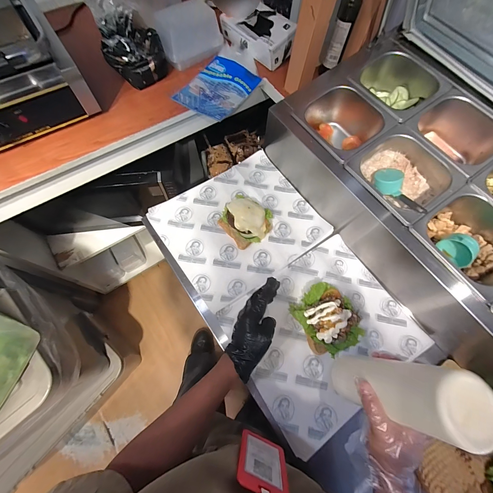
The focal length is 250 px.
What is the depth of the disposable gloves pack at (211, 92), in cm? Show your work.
Edge pixels: (243, 64), (196, 112)
Physical span ≈ 18.2 cm
Span in the image = √((243 - 196)² + (112 - 64)²) = 67 px
Depth = focal length × physical span / span in the image = 250 × 18.2 / 67 = 67.9 cm
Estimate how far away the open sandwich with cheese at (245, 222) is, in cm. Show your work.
Edge pixels: (228, 202), (261, 241)
Physical span ≈ 12.1 cm
Span in the image = √((261 - 228)² + (241 - 202)²) = 51 px
Depth = focal length × physical span / span in the image = 250 × 12.1 / 51 = 59.3 cm
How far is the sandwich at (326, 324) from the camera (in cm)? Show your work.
Edge pixels: (310, 286), (347, 349)
Physical span ≈ 15.0 cm
Span in the image = √((347 - 310)² + (349 - 286)²) = 73 px
Depth = focal length × physical span / span in the image = 250 × 15.0 / 73 = 51.4 cm
